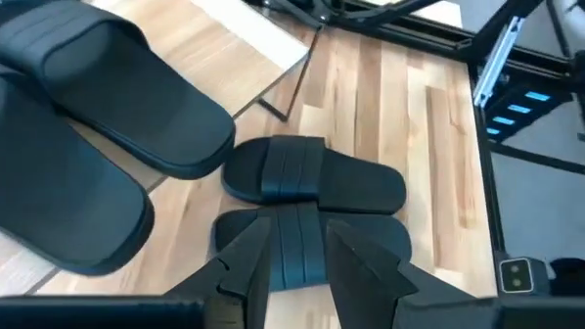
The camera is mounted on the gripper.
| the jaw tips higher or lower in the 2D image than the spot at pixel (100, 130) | Lower |
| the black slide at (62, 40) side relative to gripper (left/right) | Left |
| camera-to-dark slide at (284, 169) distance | 40.8cm |
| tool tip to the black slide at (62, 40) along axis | 15.9cm |
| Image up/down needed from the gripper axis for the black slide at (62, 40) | Up |
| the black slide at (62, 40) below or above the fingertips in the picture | Above |
